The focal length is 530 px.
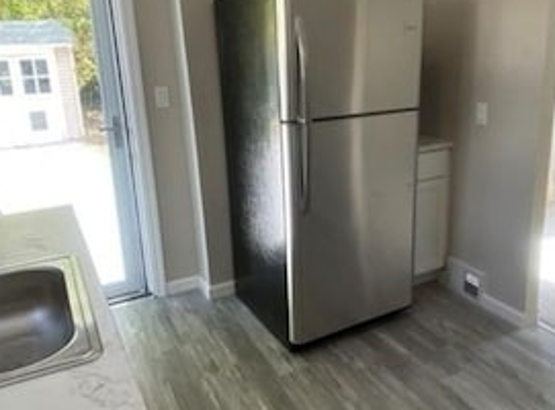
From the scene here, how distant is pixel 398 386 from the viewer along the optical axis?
2.33 meters

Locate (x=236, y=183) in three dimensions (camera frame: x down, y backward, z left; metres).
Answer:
(-0.12, -2.93, 0.20)

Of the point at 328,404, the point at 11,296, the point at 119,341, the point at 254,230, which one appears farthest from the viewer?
the point at 254,230

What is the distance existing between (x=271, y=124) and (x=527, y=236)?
1.37m

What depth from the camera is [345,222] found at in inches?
99.1

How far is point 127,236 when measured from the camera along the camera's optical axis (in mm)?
3226

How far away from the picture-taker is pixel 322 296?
8.44 ft

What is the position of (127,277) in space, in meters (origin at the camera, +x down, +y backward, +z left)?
(0.42, -3.29, 0.85)

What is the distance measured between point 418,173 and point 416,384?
110cm

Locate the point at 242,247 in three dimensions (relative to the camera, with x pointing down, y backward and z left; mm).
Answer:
(224, -3001, 171)

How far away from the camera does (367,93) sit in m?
2.36

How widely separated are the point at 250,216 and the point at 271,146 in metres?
0.51

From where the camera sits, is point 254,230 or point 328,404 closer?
point 328,404

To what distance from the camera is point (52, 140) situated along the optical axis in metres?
2.93

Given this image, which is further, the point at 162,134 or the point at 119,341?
the point at 162,134

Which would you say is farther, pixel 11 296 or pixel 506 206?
pixel 506 206

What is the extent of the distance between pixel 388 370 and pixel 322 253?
0.61 metres

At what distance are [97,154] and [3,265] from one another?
4.72 feet

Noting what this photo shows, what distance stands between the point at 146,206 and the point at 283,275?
98cm

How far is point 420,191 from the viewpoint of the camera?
289 centimetres

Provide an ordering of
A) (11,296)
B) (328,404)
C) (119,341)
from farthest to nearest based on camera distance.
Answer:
(328,404), (11,296), (119,341)

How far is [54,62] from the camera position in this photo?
2.82 metres

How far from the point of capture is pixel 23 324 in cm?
163
